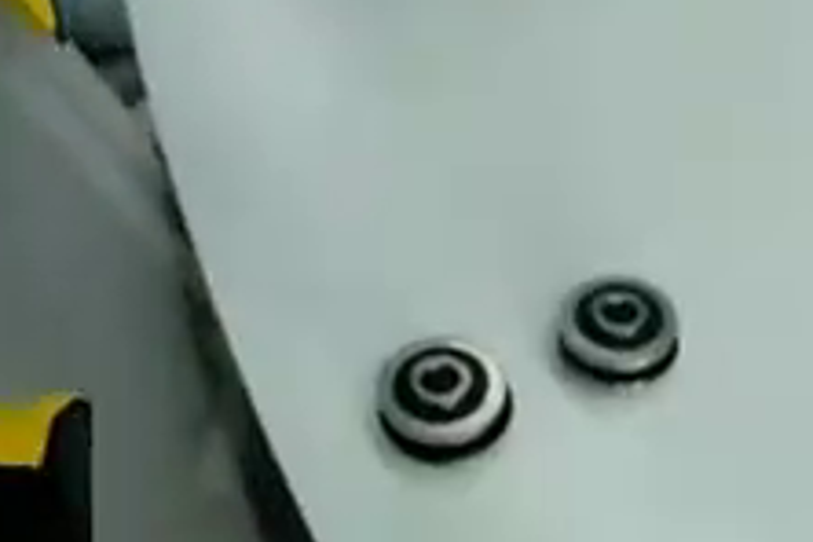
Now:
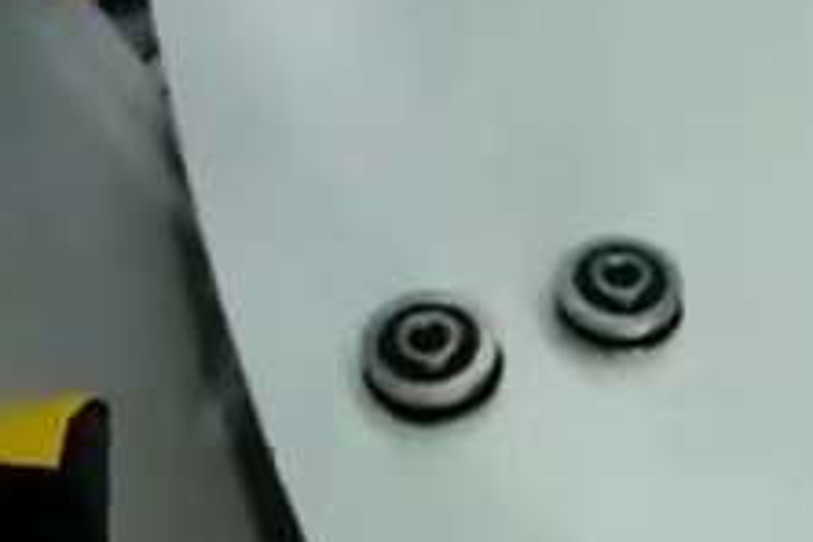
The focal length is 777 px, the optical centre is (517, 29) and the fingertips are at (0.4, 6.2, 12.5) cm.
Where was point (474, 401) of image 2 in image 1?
[486, 439]
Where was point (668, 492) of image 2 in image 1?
[676, 518]
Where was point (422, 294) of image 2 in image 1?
[432, 339]
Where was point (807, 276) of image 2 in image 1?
[797, 305]
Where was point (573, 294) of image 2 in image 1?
[574, 332]
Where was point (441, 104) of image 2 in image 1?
[432, 151]
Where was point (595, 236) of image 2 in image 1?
[592, 276]
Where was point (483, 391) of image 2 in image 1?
[494, 430]
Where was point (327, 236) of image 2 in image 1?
[327, 284]
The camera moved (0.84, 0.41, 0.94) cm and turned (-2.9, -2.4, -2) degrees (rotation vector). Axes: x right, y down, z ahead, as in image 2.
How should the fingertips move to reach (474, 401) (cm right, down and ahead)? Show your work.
In image 1: (486, 439)
Lens distortion: large, but it mostly cancels out here
Corrected for the turn = (486, 439) rotated by (2.9, 2.4, 2) degrees = (506, 389)
Disparity in x = 506 - 474 = 32 px
Pixels from centre = 506 - 517 = -11 px
Depth = (focal length · move right - pixels from centre · move ahead) / disparity = (777 · 0.84 - (-11) · 0.94) / 32 = (652.68 - (-10.34)) / 32 = 663.02 / 32 = 20.7 cm
Right of the camera ≈ -1.3 cm
Down from the camera ≈ 10.8 cm
From the fingertips = (right, down, depth) - fingertips = (-1.3, 10.8, 20.7) - (0.4, 6.2, 12.5) = (-1.7, 4.6, 8.2) cm
Between the fingers? no
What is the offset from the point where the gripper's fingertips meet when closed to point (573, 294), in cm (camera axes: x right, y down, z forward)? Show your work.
In image 1: (574, 332)
Lens distortion: large, but it mostly cancels out here
Corrected for the turn = (574, 332) rotated by (2.9, 2.4, 2) degrees = (596, 291)
Disparity in x = 596 - 573 = 23 px
Pixels from centre = 596 - 517 = 79 px
Depth = (focal length · move right - pixels from centre · move ahead) / disparity = (777 · 0.84 - 79 · 0.94) / 23 = (652.68 - 74.26) / 23 = 578.42 / 23 = 25.1 cm
Right of the camera ≈ 1.9 cm
Down from the camera ≈ 9.0 cm
From the fingertips = (right, down, depth) - fingertips = (1.9, 9.0, 25.1) - (0.4, 6.2, 12.5) = (1.5, 2.8, 12.6) cm
Between the fingers? no
